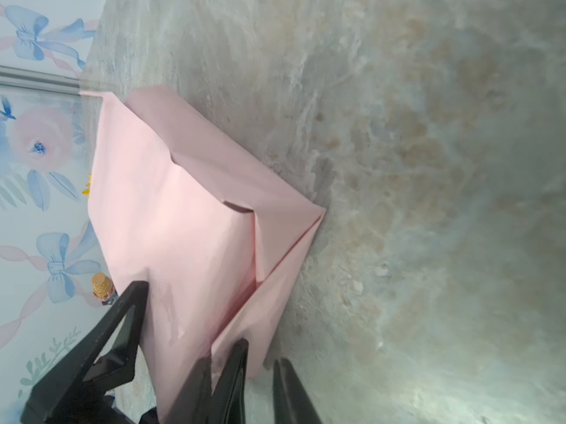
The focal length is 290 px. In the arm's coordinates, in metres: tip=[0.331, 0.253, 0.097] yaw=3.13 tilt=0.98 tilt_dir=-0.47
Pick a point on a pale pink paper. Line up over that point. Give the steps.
Pale pink paper: at (204, 225)
Going straight down, the gripper lands at: (376, 304)
Error right in the image ~ -0.040 m
Error up in the image ~ 0.040 m
Image right, in the arm's axes = (cos(yaw), sin(yaw)) = (cos(3.13), sin(3.13)) = (-1.000, 0.012)
Image up, in the arm's axes = (-sin(yaw), cos(yaw)) = (-0.012, -1.000)
Move = error right * image right + error up * image up = -0.040 * (-1.000, 0.012) + 0.040 * (-0.012, -1.000) = (0.040, -0.040) m
New position = tip + move = (0.331, 0.253) + (0.040, -0.040) = (0.371, 0.213) m
Length of the move = sqrt(0.040**2 + (-0.040)**2) = 0.057 m
Lined up before moving (within 0.02 m)? 0.057 >= 0.02, so no
